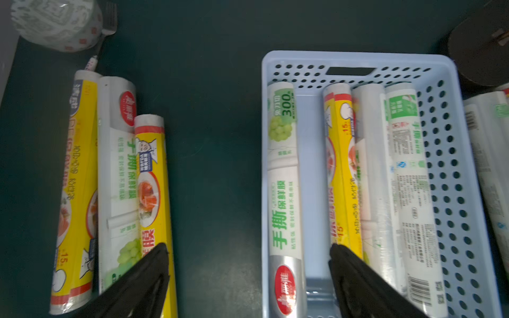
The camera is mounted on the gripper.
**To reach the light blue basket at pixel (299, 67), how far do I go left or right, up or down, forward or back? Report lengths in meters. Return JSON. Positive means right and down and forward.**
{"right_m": 0.07, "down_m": -0.08, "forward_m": 0.21}

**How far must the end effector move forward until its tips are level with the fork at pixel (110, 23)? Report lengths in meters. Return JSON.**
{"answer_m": 0.31}

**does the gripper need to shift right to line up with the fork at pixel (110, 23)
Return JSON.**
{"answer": false}

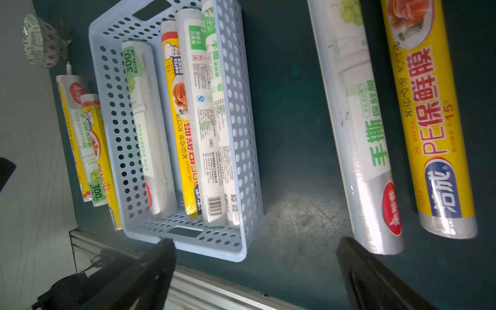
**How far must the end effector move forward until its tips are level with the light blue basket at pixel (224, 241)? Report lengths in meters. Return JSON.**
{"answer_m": 0.10}

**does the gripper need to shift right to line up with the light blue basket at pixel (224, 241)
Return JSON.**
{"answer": false}

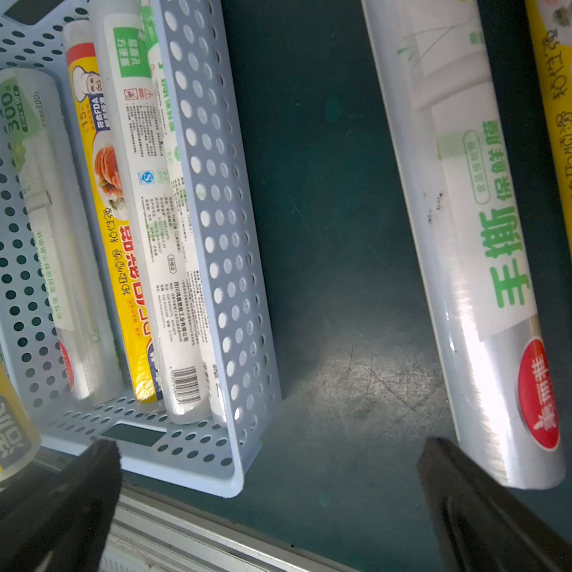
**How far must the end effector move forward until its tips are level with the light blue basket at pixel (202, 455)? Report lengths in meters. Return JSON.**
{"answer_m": 0.09}

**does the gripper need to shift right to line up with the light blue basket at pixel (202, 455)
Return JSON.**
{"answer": false}

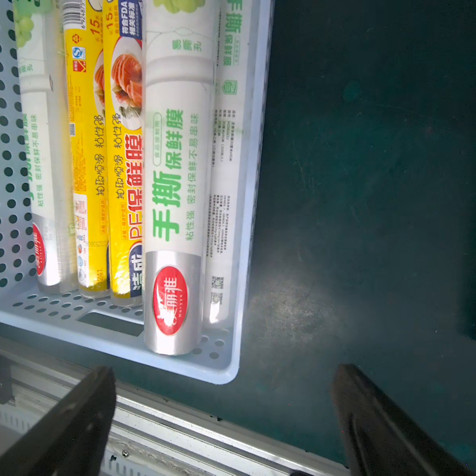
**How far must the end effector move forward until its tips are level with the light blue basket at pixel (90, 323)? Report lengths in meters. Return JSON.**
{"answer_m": 0.13}

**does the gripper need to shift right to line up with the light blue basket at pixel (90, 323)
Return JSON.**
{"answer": false}

